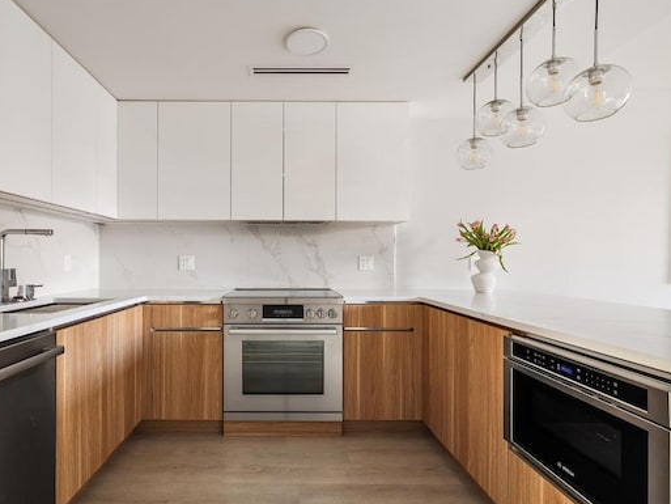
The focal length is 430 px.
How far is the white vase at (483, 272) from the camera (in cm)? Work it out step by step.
Edges: (487, 250), (480, 294)
True size ≈ 28.4 cm
Size in the image = √((487 - 480)² + (294 - 250)²) = 45 px
Depth = focal length · true size / size in the image = 430 · 28.4 / 45 = 271.4 cm
